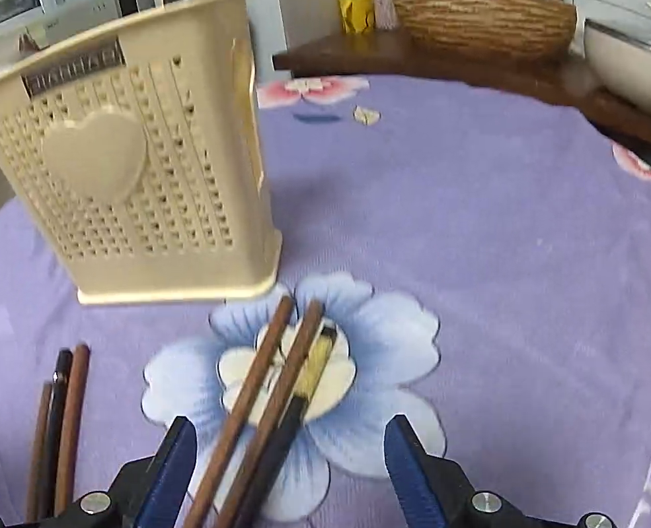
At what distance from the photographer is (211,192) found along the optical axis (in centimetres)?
17.7

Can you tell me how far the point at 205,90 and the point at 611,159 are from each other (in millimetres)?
368

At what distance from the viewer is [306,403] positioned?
165 mm

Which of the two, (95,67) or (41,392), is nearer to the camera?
(95,67)

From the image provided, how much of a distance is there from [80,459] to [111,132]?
0.149 meters

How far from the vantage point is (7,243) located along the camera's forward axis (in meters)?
0.301

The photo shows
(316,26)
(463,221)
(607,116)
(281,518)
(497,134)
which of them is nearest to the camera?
(281,518)

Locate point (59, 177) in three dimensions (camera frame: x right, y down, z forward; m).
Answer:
(-0.126, -0.047, 0.164)

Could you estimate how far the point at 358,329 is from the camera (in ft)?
0.646

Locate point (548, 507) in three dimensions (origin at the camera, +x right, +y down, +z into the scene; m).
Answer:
(0.088, 0.088, 0.117)

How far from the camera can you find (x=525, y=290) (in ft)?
0.673

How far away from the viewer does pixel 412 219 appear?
26.1cm

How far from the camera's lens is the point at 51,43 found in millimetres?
701

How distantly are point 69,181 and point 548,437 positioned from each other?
0.806 ft

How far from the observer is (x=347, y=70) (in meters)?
0.715

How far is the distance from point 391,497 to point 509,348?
0.091 meters

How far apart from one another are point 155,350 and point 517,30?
28.06 inches

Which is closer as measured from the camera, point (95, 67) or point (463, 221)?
point (95, 67)

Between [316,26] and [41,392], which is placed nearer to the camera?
[41,392]

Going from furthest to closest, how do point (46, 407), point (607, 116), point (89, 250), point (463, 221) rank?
point (607, 116)
point (463, 221)
point (89, 250)
point (46, 407)

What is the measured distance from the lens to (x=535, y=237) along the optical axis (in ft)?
0.778

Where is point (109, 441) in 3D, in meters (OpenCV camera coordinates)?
(-0.099, 0.080, 0.155)

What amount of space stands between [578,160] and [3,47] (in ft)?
3.619
